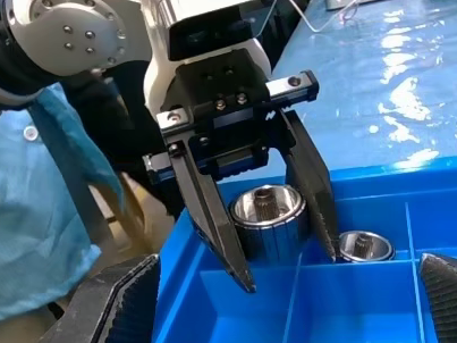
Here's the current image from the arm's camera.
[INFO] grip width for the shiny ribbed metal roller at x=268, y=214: 1.2 in
